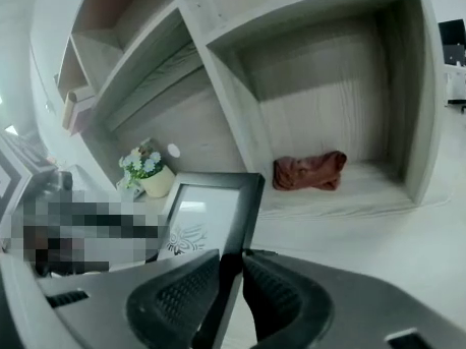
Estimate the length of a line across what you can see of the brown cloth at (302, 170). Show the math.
True span ≈ 12.8 cm
Opposite edges: (273, 171), (340, 170)
Apparent span = √((340 − 273)² + (171 − 170)²) = 67 px
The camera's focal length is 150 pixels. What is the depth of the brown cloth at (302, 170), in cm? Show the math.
Depth = focal length × true span / apparent span = 150 × 12.8 / 67 = 28.7 cm
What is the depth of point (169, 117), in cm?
40.9
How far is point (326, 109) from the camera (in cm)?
24.7
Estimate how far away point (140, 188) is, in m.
0.573
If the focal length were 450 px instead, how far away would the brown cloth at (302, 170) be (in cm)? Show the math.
Depth = focal length × true span / apparent span = 450 × 12.8 / 67 = 86.0 cm
